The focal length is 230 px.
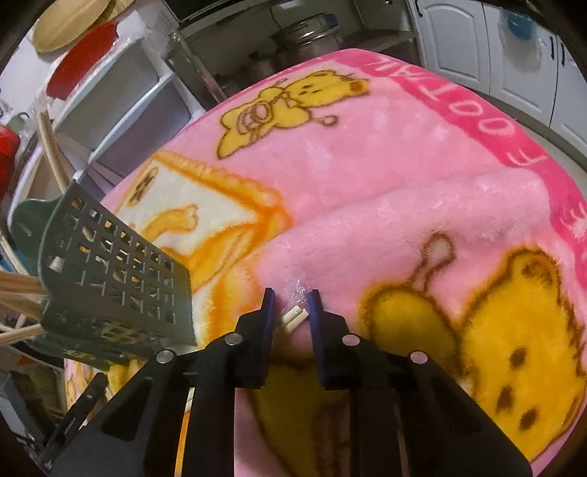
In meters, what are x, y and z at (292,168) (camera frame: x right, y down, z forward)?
(0.001, -0.060, 0.182)

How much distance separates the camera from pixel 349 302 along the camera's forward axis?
0.113 meters

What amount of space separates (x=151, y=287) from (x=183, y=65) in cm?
79.4

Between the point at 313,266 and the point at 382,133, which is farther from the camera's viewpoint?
the point at 382,133

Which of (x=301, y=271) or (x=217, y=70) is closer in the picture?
(x=301, y=271)

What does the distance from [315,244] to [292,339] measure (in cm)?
5.6

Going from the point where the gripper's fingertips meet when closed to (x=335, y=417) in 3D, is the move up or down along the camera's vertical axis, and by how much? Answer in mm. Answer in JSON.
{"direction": "down", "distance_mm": 52}

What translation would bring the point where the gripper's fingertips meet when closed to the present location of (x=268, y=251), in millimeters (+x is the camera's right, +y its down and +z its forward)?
(-15, -30, 10)

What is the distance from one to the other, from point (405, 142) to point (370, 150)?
0.031 m

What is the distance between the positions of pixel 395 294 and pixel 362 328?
2.4 cm

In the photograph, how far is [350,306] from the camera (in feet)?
0.366

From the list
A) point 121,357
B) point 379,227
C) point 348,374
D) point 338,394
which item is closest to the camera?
point 348,374

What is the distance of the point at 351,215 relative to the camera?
0.127 m

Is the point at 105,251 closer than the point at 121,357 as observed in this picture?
Yes

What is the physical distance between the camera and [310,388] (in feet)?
0.323

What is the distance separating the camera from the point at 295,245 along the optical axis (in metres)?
0.136

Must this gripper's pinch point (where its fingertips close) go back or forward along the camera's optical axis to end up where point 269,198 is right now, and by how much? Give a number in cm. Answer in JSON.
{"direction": "forward", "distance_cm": 4.5}

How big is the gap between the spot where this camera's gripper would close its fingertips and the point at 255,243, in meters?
0.052

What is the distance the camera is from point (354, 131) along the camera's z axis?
0.581ft

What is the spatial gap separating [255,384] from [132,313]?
0.278 feet

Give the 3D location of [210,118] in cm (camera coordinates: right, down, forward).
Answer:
(-14.8, -22.5, 35.1)

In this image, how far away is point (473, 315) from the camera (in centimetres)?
8.0

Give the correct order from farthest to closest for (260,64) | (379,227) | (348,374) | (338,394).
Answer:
(260,64) > (379,227) > (338,394) > (348,374)

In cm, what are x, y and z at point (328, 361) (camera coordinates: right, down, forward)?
(1.3, 4.2, 7.1)

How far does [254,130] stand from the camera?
24.7 centimetres

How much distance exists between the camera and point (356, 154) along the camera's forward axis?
0.162 metres

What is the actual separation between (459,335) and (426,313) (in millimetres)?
22
